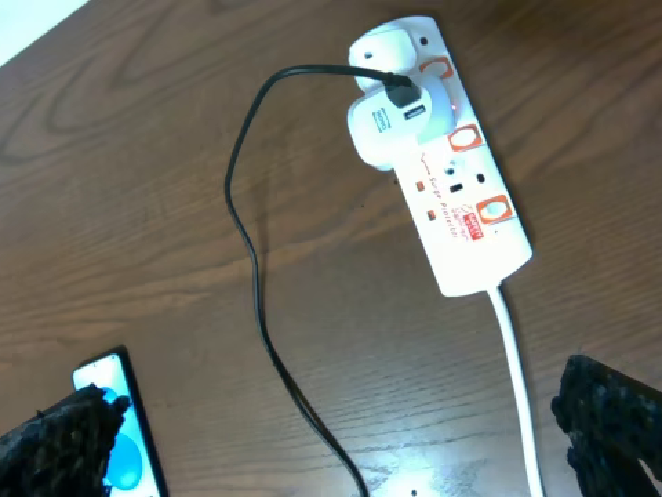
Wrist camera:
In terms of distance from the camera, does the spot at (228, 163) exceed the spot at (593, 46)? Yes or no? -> Yes
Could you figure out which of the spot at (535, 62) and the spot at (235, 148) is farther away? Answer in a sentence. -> The spot at (235, 148) is further.
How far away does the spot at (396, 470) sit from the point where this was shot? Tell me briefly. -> Close to 34.4 cm.
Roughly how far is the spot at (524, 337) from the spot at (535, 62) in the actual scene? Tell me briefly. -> Approximately 19.4 cm.
